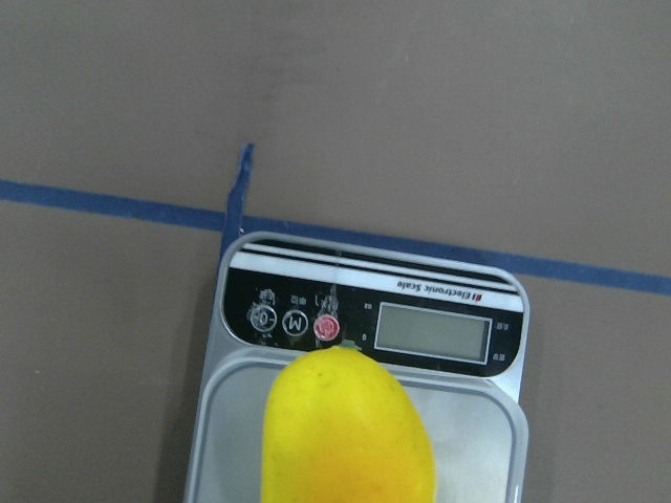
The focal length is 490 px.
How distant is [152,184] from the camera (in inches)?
9.65

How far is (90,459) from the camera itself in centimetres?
24.0

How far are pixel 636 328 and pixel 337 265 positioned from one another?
16.8 cm

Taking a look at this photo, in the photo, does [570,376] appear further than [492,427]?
Yes

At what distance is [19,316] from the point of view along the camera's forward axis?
23.9cm

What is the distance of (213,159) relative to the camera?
0.814ft

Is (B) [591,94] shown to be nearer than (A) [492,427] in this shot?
No

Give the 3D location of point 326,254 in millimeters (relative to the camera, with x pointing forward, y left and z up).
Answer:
(231, 4, 0)

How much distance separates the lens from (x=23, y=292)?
0.24 m

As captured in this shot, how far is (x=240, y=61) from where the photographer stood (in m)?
0.25

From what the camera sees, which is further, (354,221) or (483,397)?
(354,221)

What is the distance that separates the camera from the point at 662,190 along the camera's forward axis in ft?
0.87

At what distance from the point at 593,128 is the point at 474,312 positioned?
0.410ft

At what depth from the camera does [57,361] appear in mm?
240

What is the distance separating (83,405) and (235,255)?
10.8 cm

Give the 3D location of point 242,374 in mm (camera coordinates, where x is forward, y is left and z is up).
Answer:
(224, 43, -56)

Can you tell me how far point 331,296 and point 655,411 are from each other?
189mm

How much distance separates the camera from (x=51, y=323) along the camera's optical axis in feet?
0.79

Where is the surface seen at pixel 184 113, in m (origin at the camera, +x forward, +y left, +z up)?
(0.247, 0.077, 0.071)

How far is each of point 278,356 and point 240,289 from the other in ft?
0.12

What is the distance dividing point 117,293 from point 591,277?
246 millimetres
